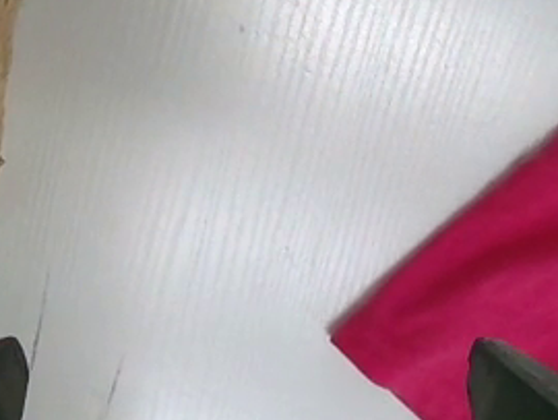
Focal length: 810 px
Measure pixel <414, 394> to pixel <364, 216>, straight line.
(A) 9.6 cm (B) 6.1 cm (C) 15.3 cm (D) 3.8 cm
(A) 9.6 cm
From where this photo was taken, how far away is pixel <228, 164>?
(A) 35.2 cm (B) 19.9 cm
(A) 35.2 cm
Based on this photo, what's the distance between pixel <228, 164> and pixel <348, 199>?
(A) 3.4 cm (B) 9.3 cm (C) 5.7 cm (D) 15.3 cm
(C) 5.7 cm
How far are pixel <476, 189> and pixel <395, 296> from each other?
(A) 1.1 cm (B) 1.9 cm (C) 6.1 cm (D) 3.4 cm
(C) 6.1 cm
